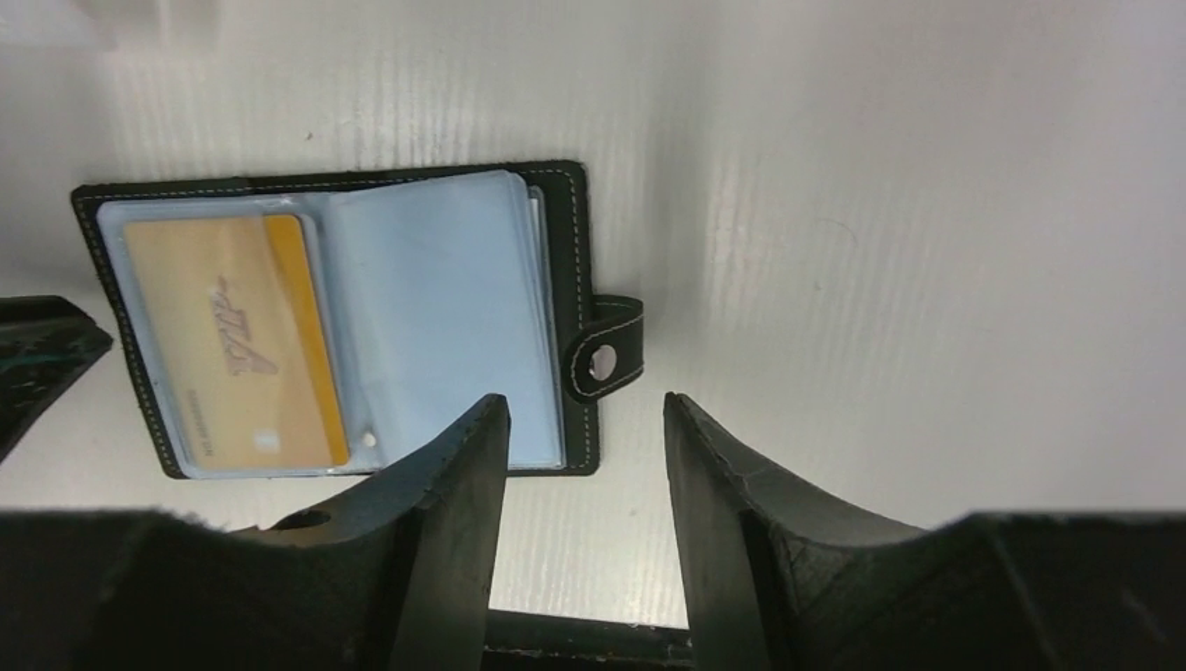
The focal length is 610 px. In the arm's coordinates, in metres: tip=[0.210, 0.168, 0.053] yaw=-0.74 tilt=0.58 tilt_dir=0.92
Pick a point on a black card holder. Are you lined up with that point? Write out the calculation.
Black card holder: pixel (595, 327)
Spot straight below the gripper: (585, 395)
Error right in the picture: about 0.002 m
Error up in the picture: about 0.015 m
Picture right, in the arm's axes = (cos(yaw), sin(yaw)) = (cos(-0.74), sin(-0.74)) = (0.738, -0.674)
Picture up, in the arm's axes = (-sin(yaw), cos(yaw)) = (0.674, 0.738)
Move = error right * picture right + error up * picture up = 0.002 * (0.738, -0.674) + 0.015 * (0.674, 0.738) = (0.012, 0.010) m
New position = tip + move = (0.210, 0.168) + (0.012, 0.010) = (0.222, 0.178) m
Length of the move = sqrt(0.012^2 + 0.010^2) = 0.016 m
Lined up (within 0.02 m)? 0.016 < 0.02, so yes
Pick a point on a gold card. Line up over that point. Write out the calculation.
Gold card: pixel (224, 280)
Spot straight below the gripper: (585, 395)
Error right in the picture: about -0.113 m
Error up in the picture: about 0.021 m
Picture right, in the arm's axes = (cos(yaw), sin(yaw)) = (cos(-0.74), sin(-0.74)) = (0.738, -0.674)
Picture up, in the arm's axes = (-sin(yaw), cos(yaw)) = (0.674, 0.738)
Move = error right * picture right + error up * picture up = -0.113 * (0.738, -0.674) + 0.021 * (0.674, 0.738) = (-0.069, 0.092) m
New position = tip + move = (0.210, 0.168) + (-0.069, 0.092) = (0.141, 0.260) m
Length of the move = sqrt((-0.069)^2 + 0.092^2) = 0.115 m
Lined up before moving (within 0.02 m)? 0.115 >= 0.02, so no
